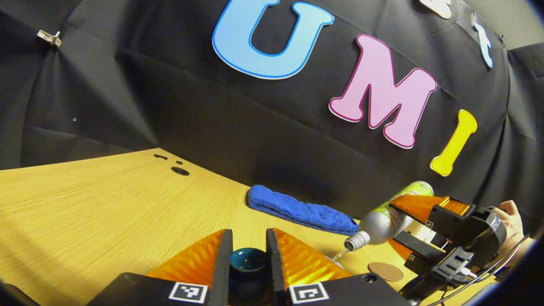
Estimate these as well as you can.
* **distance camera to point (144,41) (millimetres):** 514
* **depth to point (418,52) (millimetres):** 597
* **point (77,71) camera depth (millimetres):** 397
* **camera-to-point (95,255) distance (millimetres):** 133
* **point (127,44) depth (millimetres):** 490
